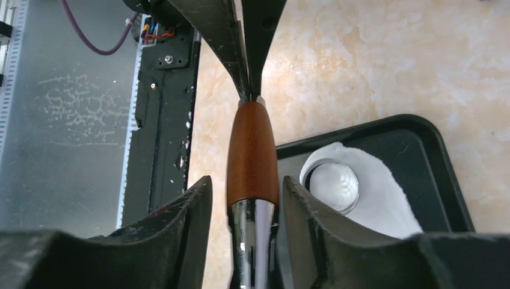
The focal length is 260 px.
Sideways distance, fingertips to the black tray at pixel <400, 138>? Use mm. It's 188 mm to the right.
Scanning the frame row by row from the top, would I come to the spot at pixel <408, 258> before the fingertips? No.
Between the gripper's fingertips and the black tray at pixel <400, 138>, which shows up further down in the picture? In the picture, the gripper's fingertips appear further down.
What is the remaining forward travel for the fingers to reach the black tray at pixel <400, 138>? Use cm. 13.6 cm forward.
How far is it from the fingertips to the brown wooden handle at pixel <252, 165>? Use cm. It measures 2.7 cm.
